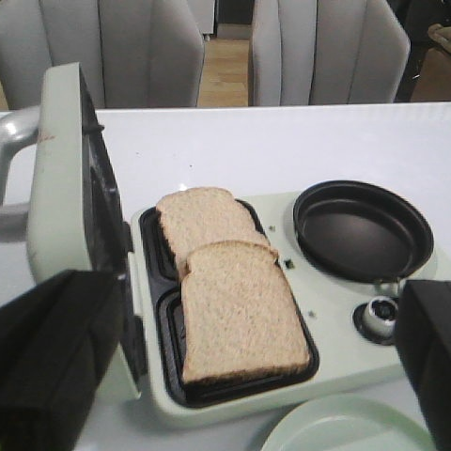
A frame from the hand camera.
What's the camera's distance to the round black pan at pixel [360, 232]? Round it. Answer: 56cm.
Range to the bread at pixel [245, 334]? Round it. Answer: 40cm.
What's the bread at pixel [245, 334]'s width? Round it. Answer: 10cm.
